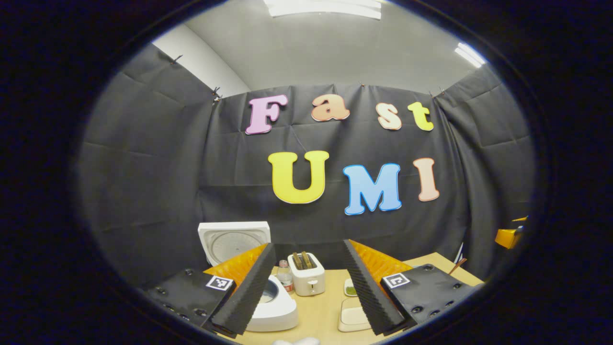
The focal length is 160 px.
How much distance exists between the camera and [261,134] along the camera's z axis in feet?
3.218

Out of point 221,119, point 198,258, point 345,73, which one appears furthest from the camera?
point 345,73

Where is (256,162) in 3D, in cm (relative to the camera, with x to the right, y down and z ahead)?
(-32.7, -9.2, 95.1)

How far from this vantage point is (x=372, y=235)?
2.767 feet

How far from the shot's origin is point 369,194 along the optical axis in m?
0.880

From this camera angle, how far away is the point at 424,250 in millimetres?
764

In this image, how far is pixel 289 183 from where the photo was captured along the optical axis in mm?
918

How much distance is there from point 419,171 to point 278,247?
1.111 metres

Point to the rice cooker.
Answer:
(270,304)

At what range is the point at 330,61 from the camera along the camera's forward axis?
1645mm

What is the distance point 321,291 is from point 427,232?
87.1 cm

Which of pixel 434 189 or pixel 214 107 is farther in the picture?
pixel 214 107

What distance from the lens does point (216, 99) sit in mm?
1047

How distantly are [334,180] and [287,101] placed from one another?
0.733 metres

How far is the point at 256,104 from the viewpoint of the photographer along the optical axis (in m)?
1.022

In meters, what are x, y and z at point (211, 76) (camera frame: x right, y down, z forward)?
(-1.273, -1.489, 1.310)

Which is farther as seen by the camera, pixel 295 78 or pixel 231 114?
pixel 295 78

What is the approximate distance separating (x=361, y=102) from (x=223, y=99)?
1155 millimetres
